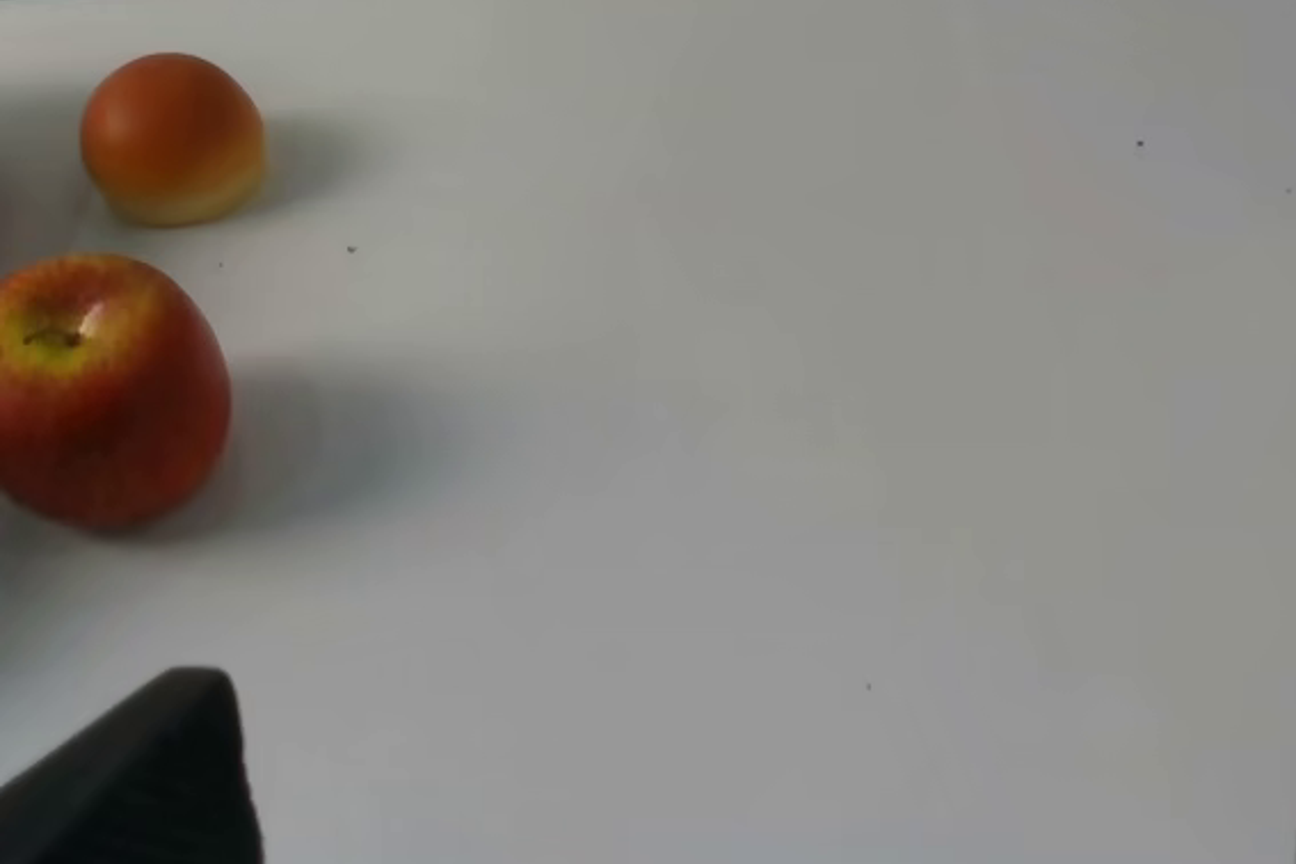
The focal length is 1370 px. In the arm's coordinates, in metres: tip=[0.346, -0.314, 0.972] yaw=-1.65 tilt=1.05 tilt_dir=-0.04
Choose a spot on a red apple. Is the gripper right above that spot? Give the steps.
Red apple: at (104, 389)
Where the gripper would land: below the picture
Gap right in the picture ~ -0.201 m
Gap up in the picture ~ 0.192 m
Picture right, in the arm's axes = (cos(yaw), sin(yaw)) = (cos(-1.65), sin(-1.65)) = (-0.079, -0.997)
Picture up, in the arm's axes = (-sin(yaw), cos(yaw)) = (0.997, -0.079)
Move = gap right * picture right + gap up * picture up = -0.201 * (-0.079, -0.997) + 0.192 * (0.997, -0.079) = (0.207, 0.185) m
New position = tip + move = (0.346, -0.314) + (0.207, 0.185) = (0.553, -0.129) m
Length of the move = sqrt(0.207**2 + 0.185**2) = 0.278 m
Lined up (within 0.02 m)? 0.278 >= 0.02, so no
